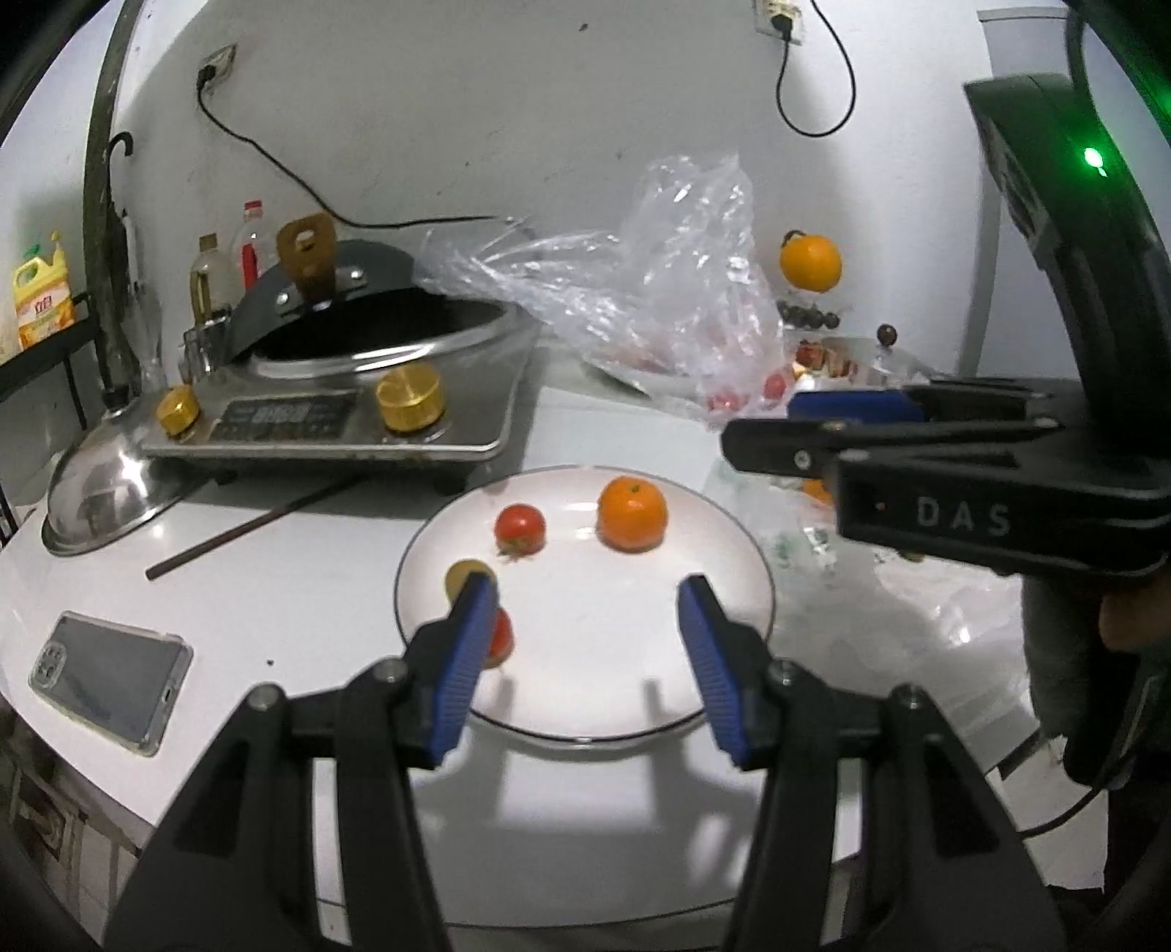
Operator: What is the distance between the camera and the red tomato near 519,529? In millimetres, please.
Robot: About 235 mm.
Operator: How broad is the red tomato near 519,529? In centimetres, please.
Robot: About 2.9 cm.
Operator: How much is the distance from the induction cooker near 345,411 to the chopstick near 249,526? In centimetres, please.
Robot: About 11.7 cm.
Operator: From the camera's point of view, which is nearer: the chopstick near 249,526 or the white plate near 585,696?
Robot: The white plate.
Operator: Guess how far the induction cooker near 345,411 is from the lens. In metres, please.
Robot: About 0.258 m.
